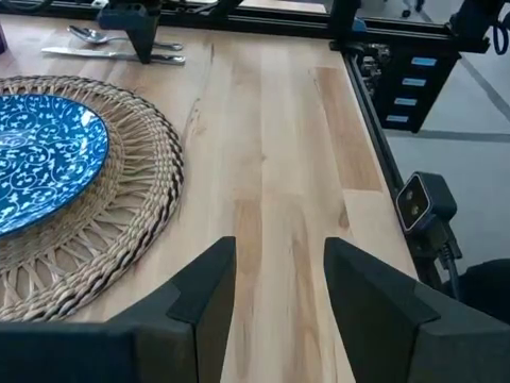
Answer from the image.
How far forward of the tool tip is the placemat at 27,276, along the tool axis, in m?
0.145 m

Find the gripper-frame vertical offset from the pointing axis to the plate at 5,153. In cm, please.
Down 2.8 cm

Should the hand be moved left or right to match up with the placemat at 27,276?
Left

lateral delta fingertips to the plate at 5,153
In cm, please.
Left 27.0 cm

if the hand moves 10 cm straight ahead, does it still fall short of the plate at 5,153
Yes

